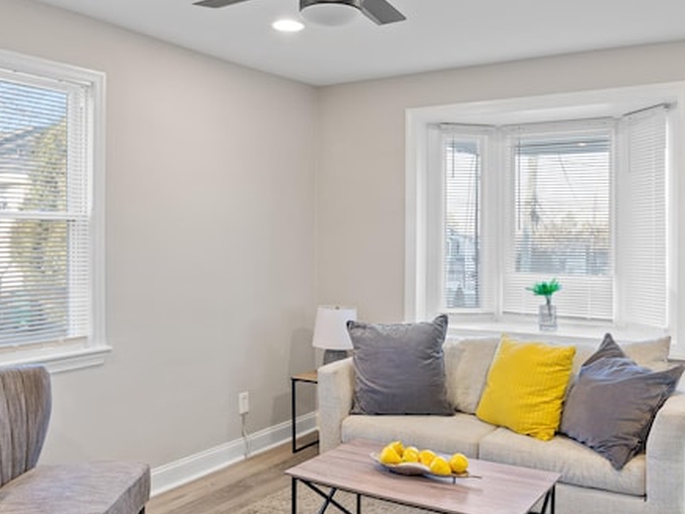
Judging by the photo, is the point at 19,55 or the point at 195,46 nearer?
the point at 19,55

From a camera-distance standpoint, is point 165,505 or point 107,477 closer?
point 107,477

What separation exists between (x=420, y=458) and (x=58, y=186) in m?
2.22

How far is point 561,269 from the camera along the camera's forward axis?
4630 mm

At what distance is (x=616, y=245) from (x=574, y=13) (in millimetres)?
1625

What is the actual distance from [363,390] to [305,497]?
66 centimetres

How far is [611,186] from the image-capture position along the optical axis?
444cm

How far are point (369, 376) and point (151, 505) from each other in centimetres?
138

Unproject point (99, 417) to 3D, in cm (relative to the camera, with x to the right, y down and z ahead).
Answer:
(-127, 84, 373)

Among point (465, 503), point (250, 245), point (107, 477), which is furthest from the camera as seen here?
point (250, 245)

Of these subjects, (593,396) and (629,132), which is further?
(629,132)

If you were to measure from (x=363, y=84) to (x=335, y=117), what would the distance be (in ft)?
1.07

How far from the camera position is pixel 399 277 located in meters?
4.88

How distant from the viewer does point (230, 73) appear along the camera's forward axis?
451cm

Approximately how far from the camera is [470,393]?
13.1ft

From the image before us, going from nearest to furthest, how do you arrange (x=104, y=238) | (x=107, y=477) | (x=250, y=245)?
(x=107, y=477) → (x=104, y=238) → (x=250, y=245)

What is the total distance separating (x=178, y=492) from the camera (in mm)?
4017

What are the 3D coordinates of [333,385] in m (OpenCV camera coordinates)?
(-0.05, 0.74, 3.95)

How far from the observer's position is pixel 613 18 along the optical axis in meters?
3.47

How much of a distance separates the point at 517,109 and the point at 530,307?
1348 mm

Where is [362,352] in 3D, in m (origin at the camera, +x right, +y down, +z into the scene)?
(0.12, 0.56, 4.03)

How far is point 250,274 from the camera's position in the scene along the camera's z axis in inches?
184

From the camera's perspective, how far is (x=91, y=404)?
12.1 feet
